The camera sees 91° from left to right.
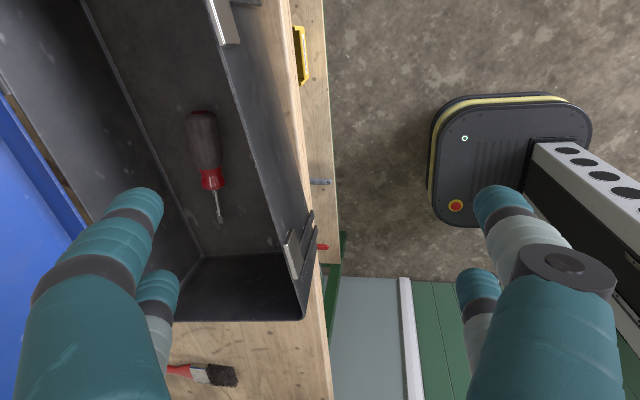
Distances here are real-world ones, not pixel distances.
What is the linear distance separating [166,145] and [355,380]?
1.118 metres

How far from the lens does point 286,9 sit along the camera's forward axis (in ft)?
1.105

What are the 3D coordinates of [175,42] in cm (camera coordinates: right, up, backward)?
(-16.0, 17.5, -35.0)

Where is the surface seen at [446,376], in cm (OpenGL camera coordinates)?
(46.7, -65.1, -116.5)

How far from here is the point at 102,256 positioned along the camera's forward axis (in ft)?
0.242

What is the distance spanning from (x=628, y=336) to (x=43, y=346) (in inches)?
33.55

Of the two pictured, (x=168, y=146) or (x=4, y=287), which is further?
(x=168, y=146)

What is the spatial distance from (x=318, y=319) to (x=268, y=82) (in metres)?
0.391

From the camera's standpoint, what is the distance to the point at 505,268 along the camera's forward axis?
0.079 metres

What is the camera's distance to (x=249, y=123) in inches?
10.43

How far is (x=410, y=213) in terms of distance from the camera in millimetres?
1427

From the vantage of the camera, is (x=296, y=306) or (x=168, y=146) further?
(x=168, y=146)

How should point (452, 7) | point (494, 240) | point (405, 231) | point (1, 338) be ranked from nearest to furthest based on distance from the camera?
1. point (494, 240)
2. point (1, 338)
3. point (452, 7)
4. point (405, 231)

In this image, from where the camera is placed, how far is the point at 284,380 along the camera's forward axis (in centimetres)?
64.4

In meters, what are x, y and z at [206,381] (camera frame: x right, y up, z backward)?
(-0.238, -0.381, -0.663)

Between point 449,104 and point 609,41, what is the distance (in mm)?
517

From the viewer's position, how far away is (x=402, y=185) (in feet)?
4.485

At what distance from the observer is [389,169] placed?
1.341 metres

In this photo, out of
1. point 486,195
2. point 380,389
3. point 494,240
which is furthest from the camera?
point 380,389

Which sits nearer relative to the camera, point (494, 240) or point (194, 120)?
point (494, 240)

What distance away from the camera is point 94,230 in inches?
3.31

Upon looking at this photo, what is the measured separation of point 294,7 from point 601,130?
1151 millimetres

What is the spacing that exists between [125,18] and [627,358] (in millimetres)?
1761
